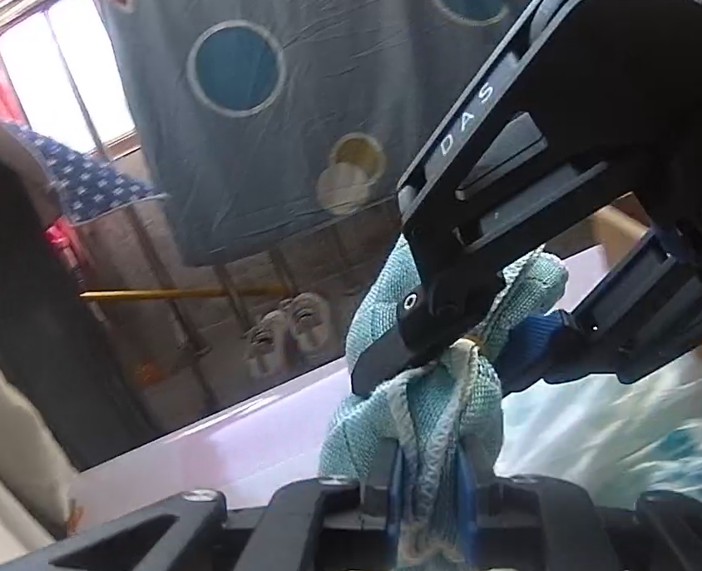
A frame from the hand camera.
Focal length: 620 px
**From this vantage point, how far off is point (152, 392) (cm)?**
Around 151.5 cm.

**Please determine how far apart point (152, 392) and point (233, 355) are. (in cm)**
About 23.2 cm.

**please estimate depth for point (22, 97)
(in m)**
About 1.454 m from the camera.

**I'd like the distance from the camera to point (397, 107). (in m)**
It's 1.436 m away.

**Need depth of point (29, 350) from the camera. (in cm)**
73.2 cm, roughly.

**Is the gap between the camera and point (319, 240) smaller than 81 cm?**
no

